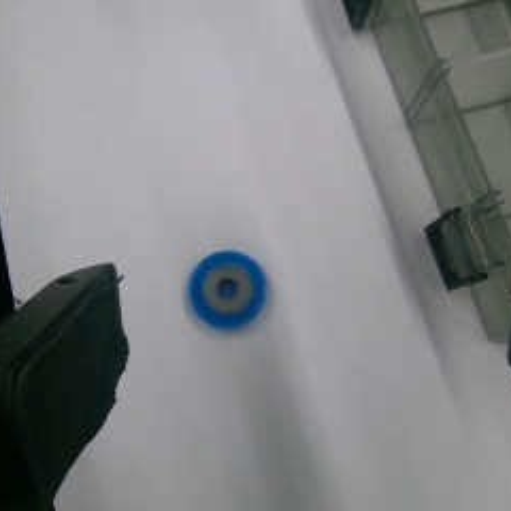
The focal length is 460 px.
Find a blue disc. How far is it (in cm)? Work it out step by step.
Pixel: (228, 286)
Edge pixels: (199, 318), (255, 263)
Span in the image = sqrt((255 - 199)^2 + (318 - 263)^2) = 78 px
Physical span: about 2.9 cm
Distance from the camera = focal length * physical span / span in the image = 460 * 2.9 / 78 = 17.1 cm
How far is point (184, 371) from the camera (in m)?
0.172
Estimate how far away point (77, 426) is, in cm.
7.2
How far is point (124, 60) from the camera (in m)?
0.196
